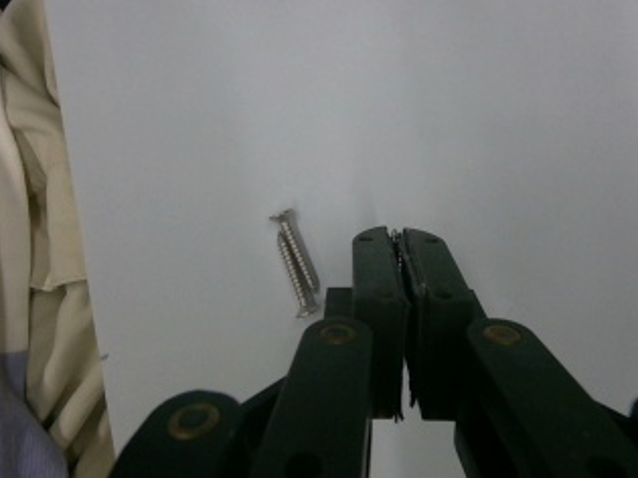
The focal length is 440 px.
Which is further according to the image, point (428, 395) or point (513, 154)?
point (513, 154)

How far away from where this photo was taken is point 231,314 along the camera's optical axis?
0.131 m

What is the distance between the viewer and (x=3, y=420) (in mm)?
180

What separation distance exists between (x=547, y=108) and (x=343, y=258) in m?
0.072

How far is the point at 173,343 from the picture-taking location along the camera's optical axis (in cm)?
13.4

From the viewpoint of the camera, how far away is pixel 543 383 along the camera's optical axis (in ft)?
0.190

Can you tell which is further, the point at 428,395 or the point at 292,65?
the point at 292,65

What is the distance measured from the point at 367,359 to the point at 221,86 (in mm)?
97

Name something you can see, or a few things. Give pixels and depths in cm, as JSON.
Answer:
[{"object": "small silver screw", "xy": [302, 264], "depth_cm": 12.7}]

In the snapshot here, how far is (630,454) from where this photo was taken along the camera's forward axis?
0.150 ft

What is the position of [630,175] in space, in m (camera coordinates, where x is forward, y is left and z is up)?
(0.115, -0.087, 0.018)

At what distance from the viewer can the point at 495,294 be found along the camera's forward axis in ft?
0.396

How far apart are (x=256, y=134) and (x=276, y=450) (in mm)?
97

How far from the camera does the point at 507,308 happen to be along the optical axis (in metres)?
0.120

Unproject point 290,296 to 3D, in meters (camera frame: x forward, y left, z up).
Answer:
(0.129, 0.008, -0.017)

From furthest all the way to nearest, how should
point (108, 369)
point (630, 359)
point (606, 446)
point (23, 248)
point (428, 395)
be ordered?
point (23, 248)
point (108, 369)
point (630, 359)
point (428, 395)
point (606, 446)

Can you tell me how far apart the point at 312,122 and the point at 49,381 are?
0.160 metres

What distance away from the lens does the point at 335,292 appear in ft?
0.291
